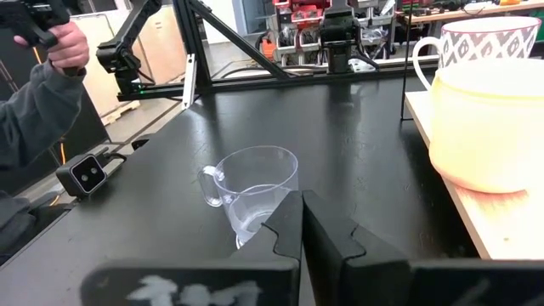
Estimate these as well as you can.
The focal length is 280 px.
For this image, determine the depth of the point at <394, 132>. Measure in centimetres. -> Its depth is about 39.8 cm.
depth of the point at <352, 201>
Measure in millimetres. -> The camera is 290 mm from the point at <352, 201>.
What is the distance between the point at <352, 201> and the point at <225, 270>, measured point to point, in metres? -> 0.270 m
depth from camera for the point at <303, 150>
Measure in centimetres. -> 38.6 cm or so.
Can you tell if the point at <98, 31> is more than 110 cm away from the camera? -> Yes.
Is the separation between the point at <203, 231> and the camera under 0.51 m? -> Yes.
